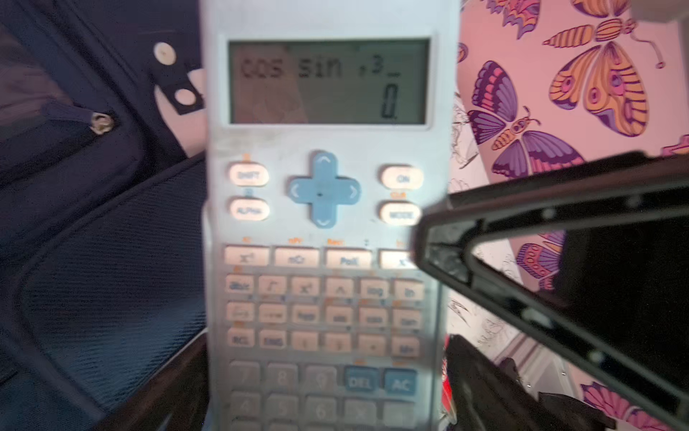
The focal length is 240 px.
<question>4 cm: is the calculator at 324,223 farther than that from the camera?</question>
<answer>yes</answer>
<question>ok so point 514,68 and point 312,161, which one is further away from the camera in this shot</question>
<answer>point 514,68</answer>
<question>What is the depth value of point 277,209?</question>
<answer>7 cm</answer>
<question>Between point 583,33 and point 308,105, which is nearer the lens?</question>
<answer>point 308,105</answer>
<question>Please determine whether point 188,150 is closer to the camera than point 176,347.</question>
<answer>no</answer>
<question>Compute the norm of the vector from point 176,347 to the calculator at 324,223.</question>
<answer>15 cm</answer>
